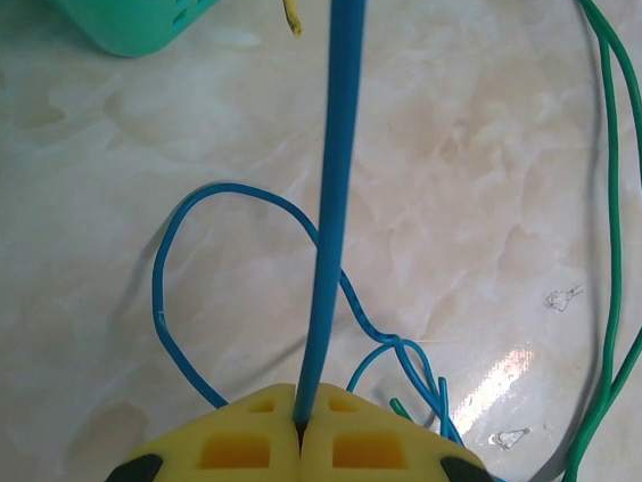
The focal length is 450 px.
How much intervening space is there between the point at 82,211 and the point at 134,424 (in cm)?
6.6

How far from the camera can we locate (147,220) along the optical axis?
0.138 m

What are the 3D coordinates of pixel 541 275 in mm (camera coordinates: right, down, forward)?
(79, 12, 165)

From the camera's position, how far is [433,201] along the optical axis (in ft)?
0.527

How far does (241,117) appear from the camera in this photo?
151 millimetres

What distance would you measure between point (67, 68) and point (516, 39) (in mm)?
165

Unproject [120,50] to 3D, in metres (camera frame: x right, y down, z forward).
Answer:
(-0.062, -0.059, 0.136)

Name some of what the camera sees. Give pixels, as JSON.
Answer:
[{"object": "green cable", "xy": [615, 196]}, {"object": "blue cable", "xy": [330, 196]}]

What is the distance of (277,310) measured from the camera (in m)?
0.143

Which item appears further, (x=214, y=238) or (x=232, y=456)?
(x=214, y=238)

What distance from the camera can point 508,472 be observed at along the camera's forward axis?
150 millimetres

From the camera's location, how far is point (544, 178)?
17.2 centimetres

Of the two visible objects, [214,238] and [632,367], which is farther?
[632,367]

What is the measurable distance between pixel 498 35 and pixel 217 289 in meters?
0.145

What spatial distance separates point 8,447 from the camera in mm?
120

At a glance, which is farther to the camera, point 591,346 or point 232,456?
point 591,346

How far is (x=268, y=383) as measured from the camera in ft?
0.454

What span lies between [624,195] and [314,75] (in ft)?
0.419
